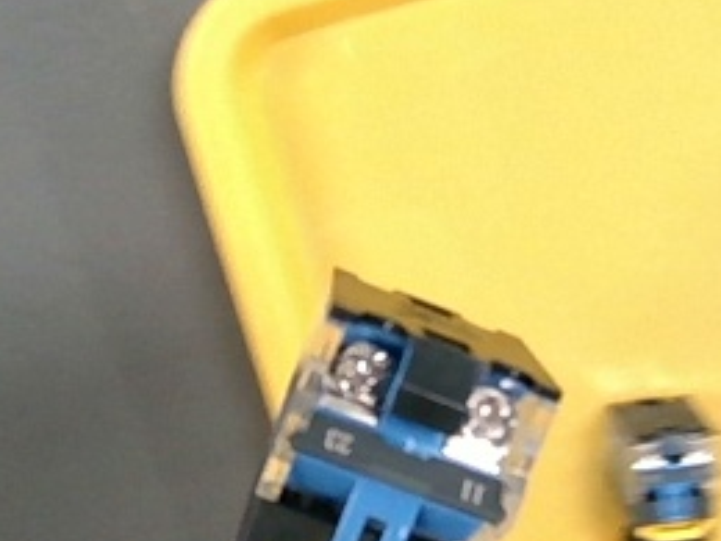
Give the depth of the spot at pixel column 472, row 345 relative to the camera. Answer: 14.0 centimetres
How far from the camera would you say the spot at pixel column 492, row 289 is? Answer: 38.7 centimetres
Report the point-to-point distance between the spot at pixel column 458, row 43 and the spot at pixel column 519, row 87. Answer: 2.6 centimetres
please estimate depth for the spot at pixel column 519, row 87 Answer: 36.7 centimetres
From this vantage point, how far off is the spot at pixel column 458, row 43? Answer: 36.1 centimetres
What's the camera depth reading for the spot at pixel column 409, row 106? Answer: 36.5 centimetres
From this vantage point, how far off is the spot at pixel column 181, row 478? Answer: 40.1 centimetres
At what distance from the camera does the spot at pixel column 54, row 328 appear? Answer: 37.9 centimetres
